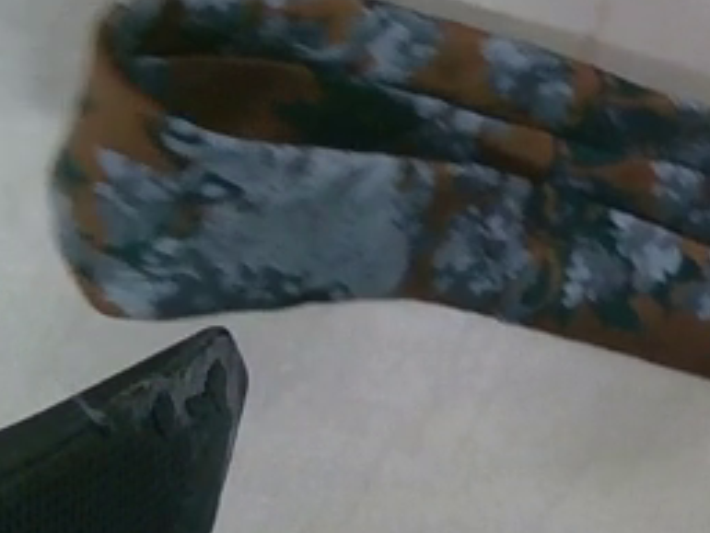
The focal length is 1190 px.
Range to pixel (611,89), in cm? 22.7 centimeters
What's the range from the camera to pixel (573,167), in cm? 23.5 centimeters
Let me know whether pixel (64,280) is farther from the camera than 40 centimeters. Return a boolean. false
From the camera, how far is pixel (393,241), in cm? 21.5 centimeters
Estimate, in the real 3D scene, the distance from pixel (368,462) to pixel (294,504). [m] 0.017 meters
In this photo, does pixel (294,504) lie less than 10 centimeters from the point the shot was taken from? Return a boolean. false
